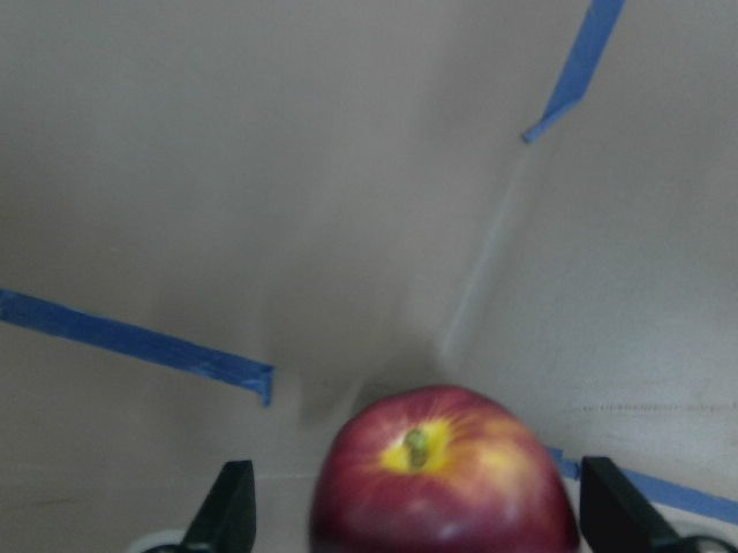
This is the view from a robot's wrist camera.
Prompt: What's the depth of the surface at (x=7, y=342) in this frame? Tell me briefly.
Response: Depth: 14.6cm.

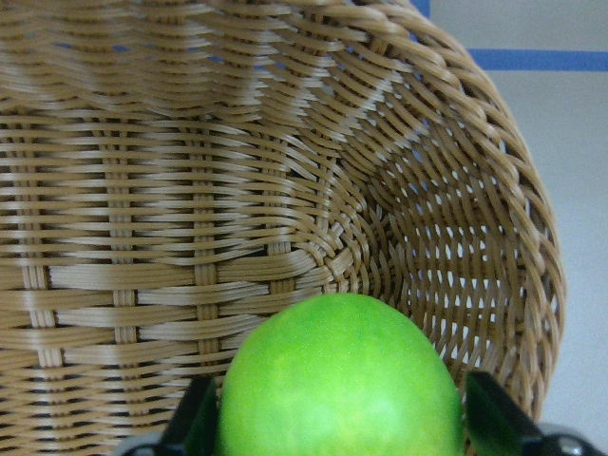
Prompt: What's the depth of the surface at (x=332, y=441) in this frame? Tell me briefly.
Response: Depth: 12.7cm.

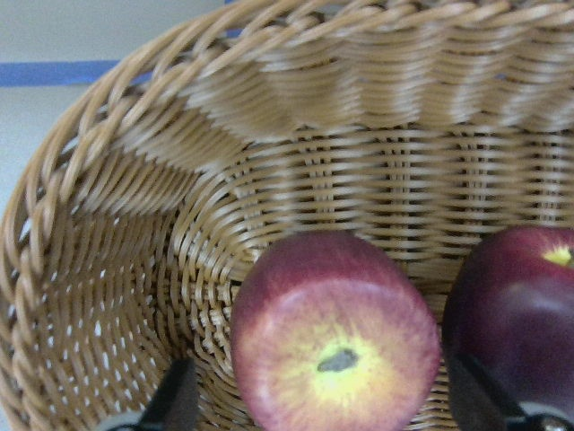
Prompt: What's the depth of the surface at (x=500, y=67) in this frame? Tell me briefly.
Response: Depth: 14.3cm.

